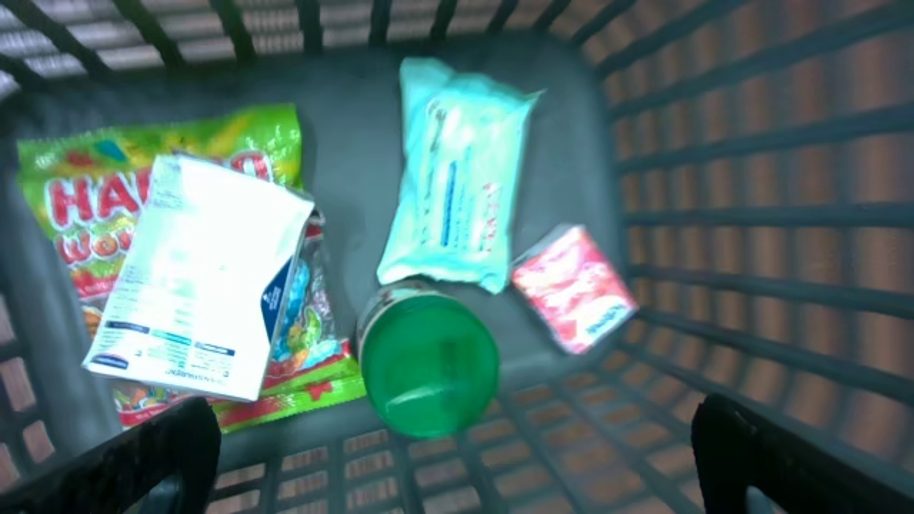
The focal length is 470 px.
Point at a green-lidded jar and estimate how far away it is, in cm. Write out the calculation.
Position in the image: (430, 363)
Endpoints: (363, 373), (494, 340)
Apparent span = √((494 − 363)² + (373 − 340)²) = 135 px
Physical span ≈ 6.2 cm
Distance = focal length × physical span / apparent span = 470 × 6.2 / 135 = 21.6 cm
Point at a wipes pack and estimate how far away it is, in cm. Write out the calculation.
Position in the image: (464, 112)
Endpoints: (446, 279), (469, 74)
Apparent span = √((469 − 446)² + (279 − 74)²) = 206 px
Physical span ≈ 12.0 cm
Distance = focal length × physical span / apparent span = 470 × 12.0 / 206 = 27.4 cm
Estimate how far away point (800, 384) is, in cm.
21.4
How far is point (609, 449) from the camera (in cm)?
23.8
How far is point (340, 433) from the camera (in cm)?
28.9
